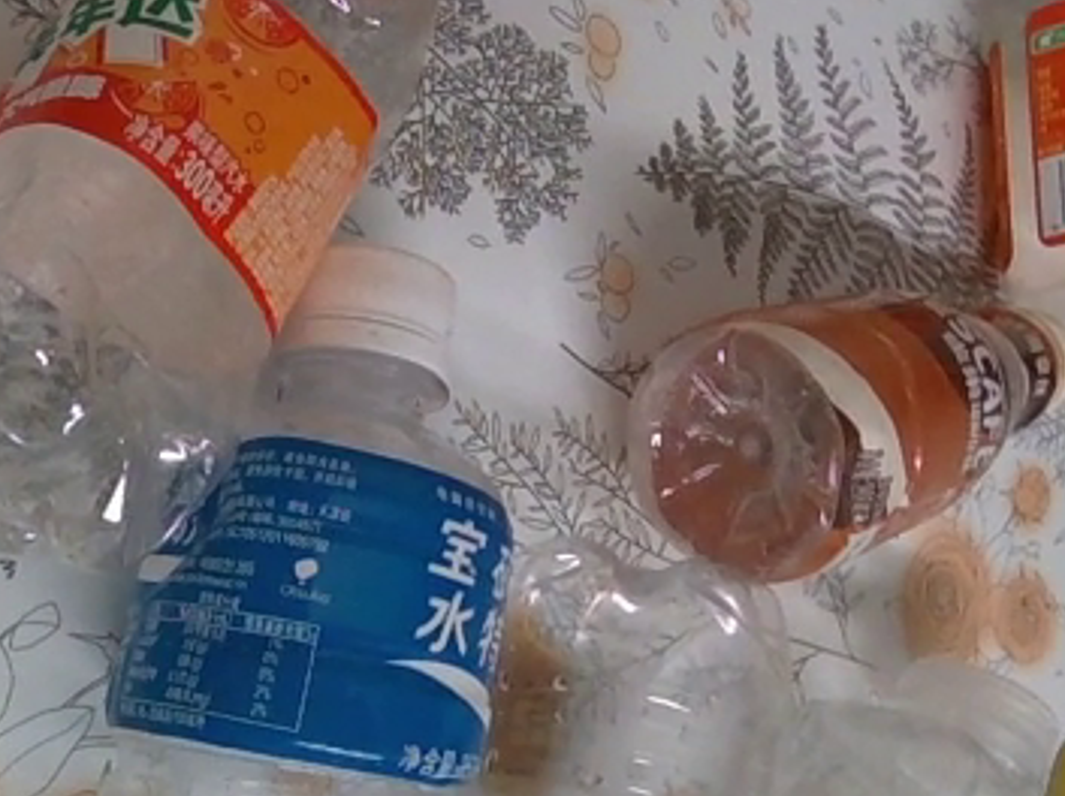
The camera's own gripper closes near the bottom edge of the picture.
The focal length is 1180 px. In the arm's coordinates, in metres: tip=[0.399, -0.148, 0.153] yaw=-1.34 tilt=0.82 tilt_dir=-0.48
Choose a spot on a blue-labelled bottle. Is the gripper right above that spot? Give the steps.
Blue-labelled bottle: at (297, 710)
Where the gripper would land: (18, 654)
Gap right in the image ≈ 0.024 m
Gap up in the image ≈ -0.005 m
Image right, in the arm's axes = (cos(yaw), sin(yaw)) = (cos(-1.34), sin(-1.34)) = (0.229, -0.973)
Image up, in the arm's axes = (-sin(yaw), cos(yaw)) = (0.973, 0.229)
Move = gap right × image right + gap up × image up = 0.024 × (0.229, -0.973) + (-0.005) × (0.973, 0.229) = (0.001, -0.024) m
Target = tip + move = (0.399, -0.148) + (0.001, -0.024) = (0.400, -0.172) m
Length of the move = √(0.001² + (-0.024)²) = 0.024 m
Lined up (within 0.02 m)? 0.024 ≥ 0.02, so no
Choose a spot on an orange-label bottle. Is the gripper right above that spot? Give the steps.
Orange-label bottle: at (170, 58)
Where the gripper would land: (18, 654)
Gap right in the image ≈ 0.004 m
Gap up in the image ≈ 0.090 m
Image right, in the arm's axes = (cos(yaw), sin(yaw)) = (cos(-1.34), sin(-1.34)) = (0.229, -0.973)
Image up, in the arm's axes = (-sin(yaw), cos(yaw)) = (0.973, 0.229)
Move = gap right × image right + gap up × image up = 0.004 × (0.229, -0.973) + 0.090 × (0.973, 0.229) = (0.088, 0.017) m
Target = tip + move = (0.399, -0.148) + (0.088, 0.017) = (0.487, -0.131) m
Length of the move = √(0.088² + 0.017²) = 0.090 m
Lined up (within 0.02 m)? 0.090 ≥ 0.02, so no
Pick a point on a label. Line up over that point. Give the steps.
Label: at (324, 625)
Where the gripper would land: (18, 654)
Gap right in the image ≈ 0.027 m
Gap up in the image ≈ 0.007 m
Image right, in the arm's axes = (cos(yaw), sin(yaw)) = (cos(-1.34), sin(-1.34)) = (0.229, -0.973)
Image up, in the arm's axes = (-sin(yaw), cos(yaw)) = (0.973, 0.229)
Move = gap right × image right + gap up × image up = 0.027 × (0.229, -0.973) + 0.007 × (0.973, 0.229) = (0.013, -0.025) m
Target = tip + move = (0.399, -0.148) + (0.013, -0.025) = (0.412, -0.173) m
Length of the move = √(0.013² + (-0.025)²) = 0.028 m
Already lined up (within 0.02 m)? 0.028 ≥ 0.02, so no
